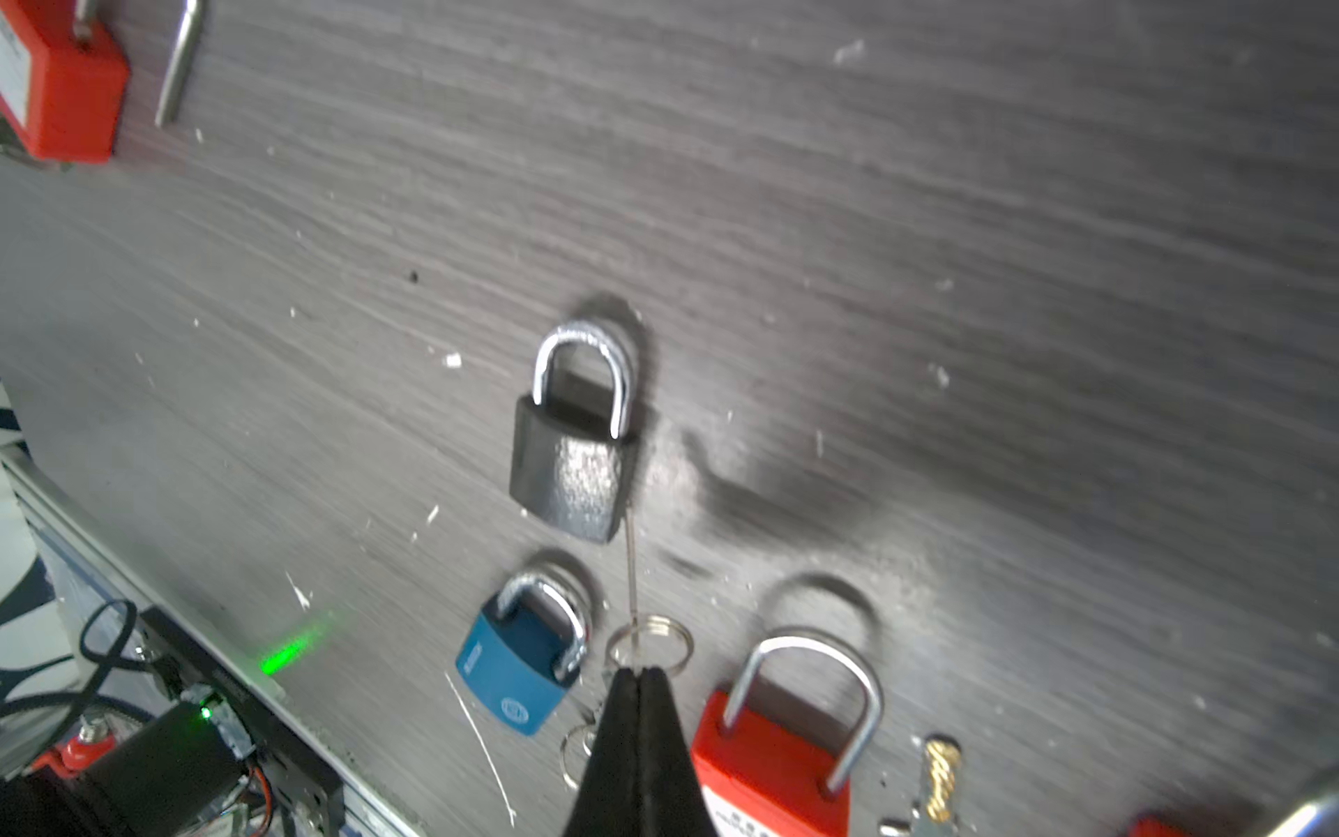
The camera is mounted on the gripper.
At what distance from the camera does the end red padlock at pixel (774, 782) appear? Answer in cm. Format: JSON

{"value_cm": 11}

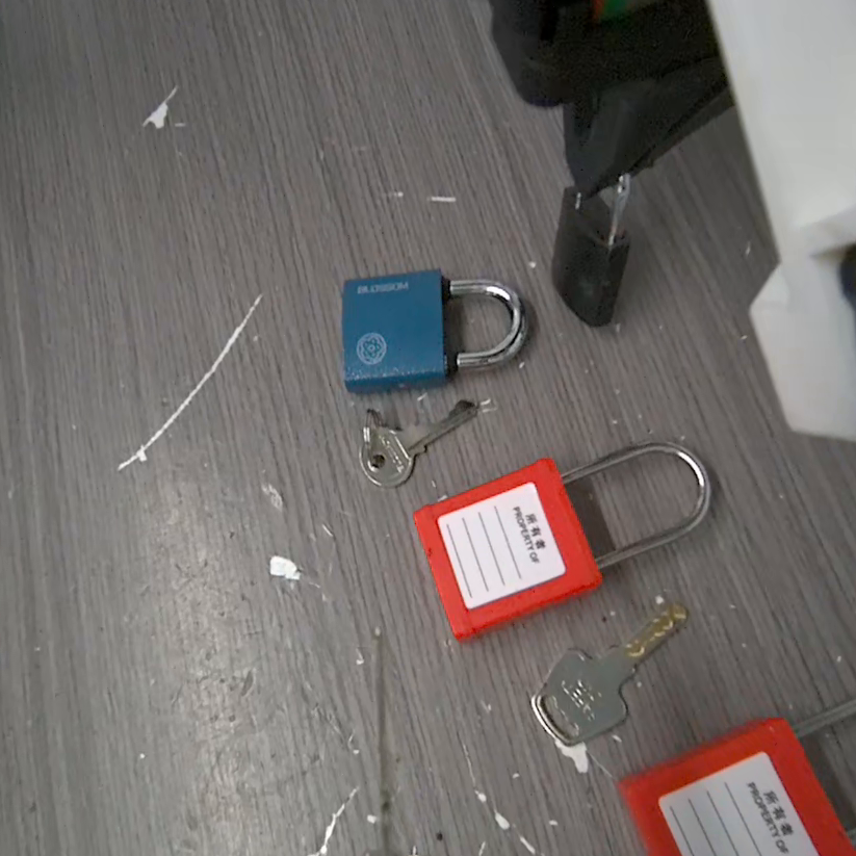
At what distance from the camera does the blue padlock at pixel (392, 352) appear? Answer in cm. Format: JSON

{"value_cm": 23}

